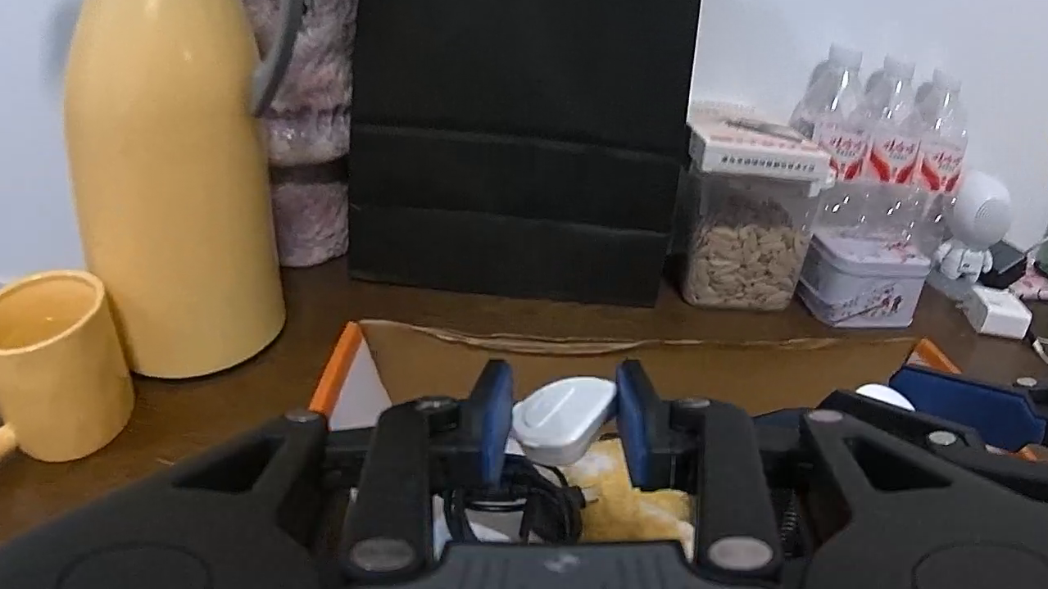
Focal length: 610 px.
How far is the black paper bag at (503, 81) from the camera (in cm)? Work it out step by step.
Actual span ≈ 24.8 cm
Edge pixels: (354, 66), (687, 100)
Span in the image = √((687 - 354)² + (100 - 66)²) = 335 px
Depth = focal length × actual span / span in the image = 610 × 24.8 / 335 = 45.2 cm
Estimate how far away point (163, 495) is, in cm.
6.1
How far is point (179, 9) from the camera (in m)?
0.272
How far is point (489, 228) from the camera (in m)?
0.467
